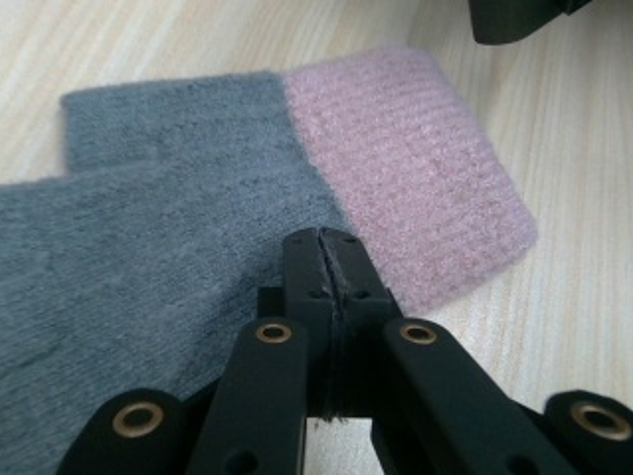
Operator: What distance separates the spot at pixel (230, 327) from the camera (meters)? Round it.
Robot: 0.09
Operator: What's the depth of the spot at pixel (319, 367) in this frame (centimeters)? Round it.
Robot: 8
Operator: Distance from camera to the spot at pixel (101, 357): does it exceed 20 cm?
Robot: No
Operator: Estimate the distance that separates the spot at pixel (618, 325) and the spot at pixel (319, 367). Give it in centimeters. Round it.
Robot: 12
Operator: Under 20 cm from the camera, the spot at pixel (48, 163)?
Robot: Yes
